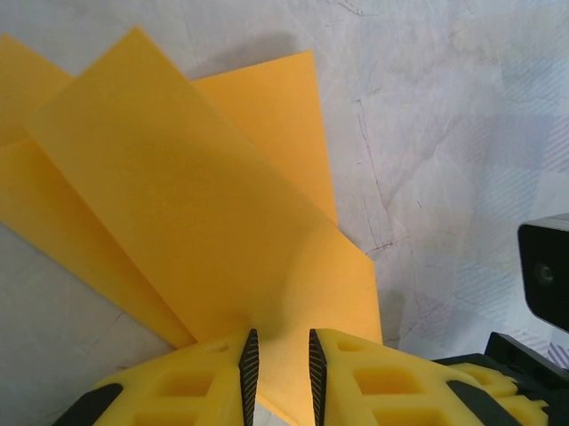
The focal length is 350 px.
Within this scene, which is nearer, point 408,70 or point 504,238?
point 408,70

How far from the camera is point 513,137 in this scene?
0.681 feet

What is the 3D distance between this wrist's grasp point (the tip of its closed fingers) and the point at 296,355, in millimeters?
13

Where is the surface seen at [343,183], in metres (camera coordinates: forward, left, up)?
(0.109, -0.020, 0.010)

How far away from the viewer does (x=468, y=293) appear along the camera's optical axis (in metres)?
0.209

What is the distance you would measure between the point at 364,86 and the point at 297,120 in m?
0.033

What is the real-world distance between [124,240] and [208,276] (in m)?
0.021

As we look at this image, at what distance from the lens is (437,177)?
0.497 feet

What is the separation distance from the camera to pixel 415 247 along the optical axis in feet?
0.492

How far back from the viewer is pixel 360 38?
0.101 m

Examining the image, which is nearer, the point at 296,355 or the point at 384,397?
the point at 384,397

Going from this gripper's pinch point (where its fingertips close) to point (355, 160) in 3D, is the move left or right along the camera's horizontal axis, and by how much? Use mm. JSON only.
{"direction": "right", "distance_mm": 23}

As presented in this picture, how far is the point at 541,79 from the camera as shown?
22.1 centimetres

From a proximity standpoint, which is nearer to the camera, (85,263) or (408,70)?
(85,263)

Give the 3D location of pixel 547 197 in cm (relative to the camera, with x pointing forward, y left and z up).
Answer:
(29.7, -23.0, 1.4)

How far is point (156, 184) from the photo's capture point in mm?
66

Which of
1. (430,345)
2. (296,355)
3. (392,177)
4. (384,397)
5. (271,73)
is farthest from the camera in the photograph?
(430,345)

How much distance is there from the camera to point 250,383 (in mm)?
82

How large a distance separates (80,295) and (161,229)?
1.9cm

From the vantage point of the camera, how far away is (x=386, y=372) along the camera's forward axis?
0.070m

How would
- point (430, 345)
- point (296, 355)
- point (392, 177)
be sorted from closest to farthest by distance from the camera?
1. point (296, 355)
2. point (392, 177)
3. point (430, 345)

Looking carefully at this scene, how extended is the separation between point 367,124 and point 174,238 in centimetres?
7.2

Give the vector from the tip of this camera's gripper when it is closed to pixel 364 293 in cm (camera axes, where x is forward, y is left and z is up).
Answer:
(2.3, -2.7, 0.9)

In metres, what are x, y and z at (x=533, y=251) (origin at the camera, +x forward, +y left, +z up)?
(0.140, -0.103, -0.015)

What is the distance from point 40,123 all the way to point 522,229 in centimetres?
16.6

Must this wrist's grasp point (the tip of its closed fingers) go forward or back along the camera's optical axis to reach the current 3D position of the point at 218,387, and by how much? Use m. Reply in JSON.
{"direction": "back", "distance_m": 0.031}

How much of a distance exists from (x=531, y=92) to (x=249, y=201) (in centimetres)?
22.2
